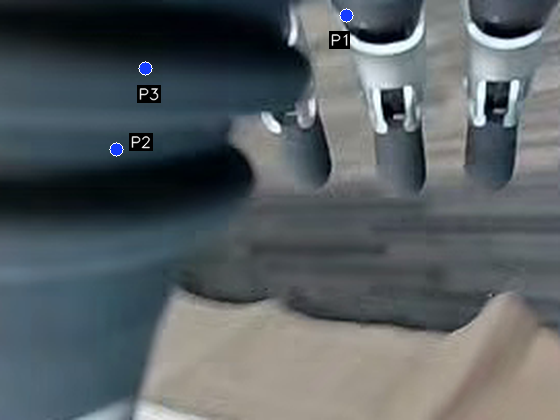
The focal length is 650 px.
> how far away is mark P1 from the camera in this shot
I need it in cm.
12.5 centimeters
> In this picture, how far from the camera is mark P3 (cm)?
6.2 centimeters
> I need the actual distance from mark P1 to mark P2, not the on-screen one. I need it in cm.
7.1 centimeters
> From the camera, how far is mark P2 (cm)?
6.7 centimeters
